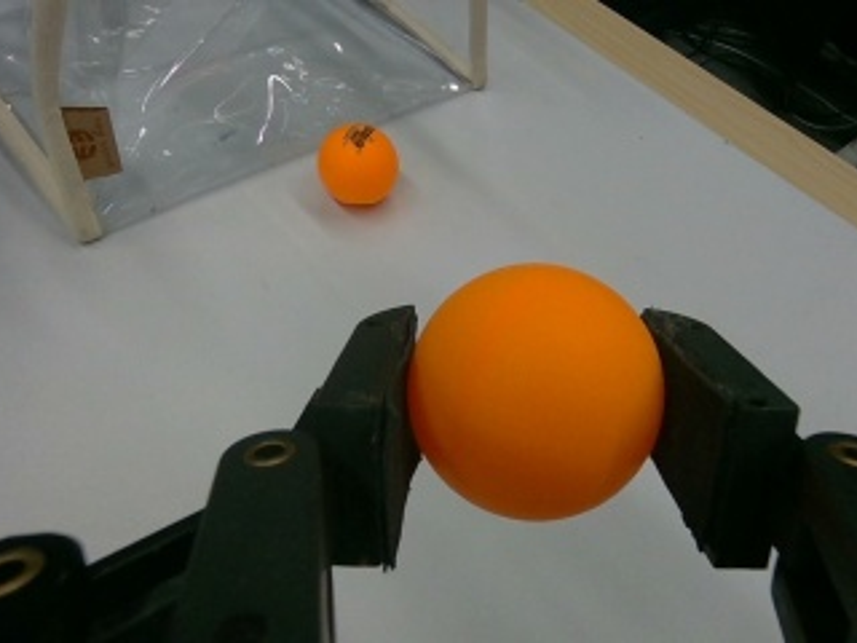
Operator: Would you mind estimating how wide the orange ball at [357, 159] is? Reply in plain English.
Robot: The breadth of the orange ball at [357, 159] is about 3.7cm.
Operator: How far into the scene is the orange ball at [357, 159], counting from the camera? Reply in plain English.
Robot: The orange ball at [357, 159] appears at a camera distance of 27.5cm.
